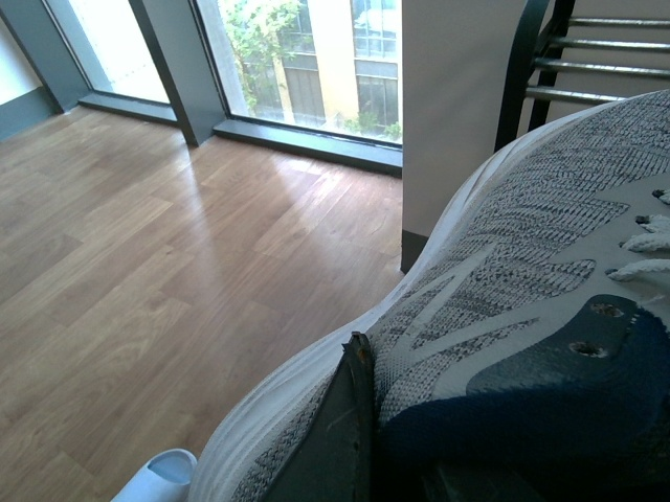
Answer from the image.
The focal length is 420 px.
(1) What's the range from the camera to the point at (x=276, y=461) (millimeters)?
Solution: 90
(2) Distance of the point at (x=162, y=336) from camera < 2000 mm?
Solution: yes
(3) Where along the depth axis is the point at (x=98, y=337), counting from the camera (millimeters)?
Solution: 1023
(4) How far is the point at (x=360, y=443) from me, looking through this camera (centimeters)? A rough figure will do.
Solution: 6
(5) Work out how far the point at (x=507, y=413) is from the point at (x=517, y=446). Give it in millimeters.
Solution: 6
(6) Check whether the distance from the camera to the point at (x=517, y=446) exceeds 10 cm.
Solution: no
